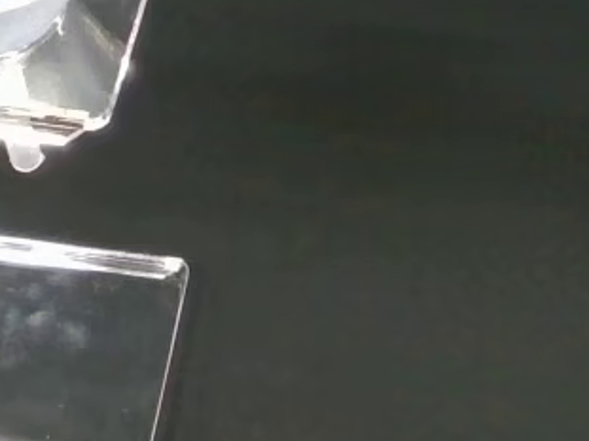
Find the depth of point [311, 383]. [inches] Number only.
17.8
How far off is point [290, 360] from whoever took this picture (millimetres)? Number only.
458
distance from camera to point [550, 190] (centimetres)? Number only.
51.4
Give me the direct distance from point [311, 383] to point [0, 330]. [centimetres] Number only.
12.5
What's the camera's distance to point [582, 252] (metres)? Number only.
0.494
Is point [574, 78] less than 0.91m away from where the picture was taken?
yes
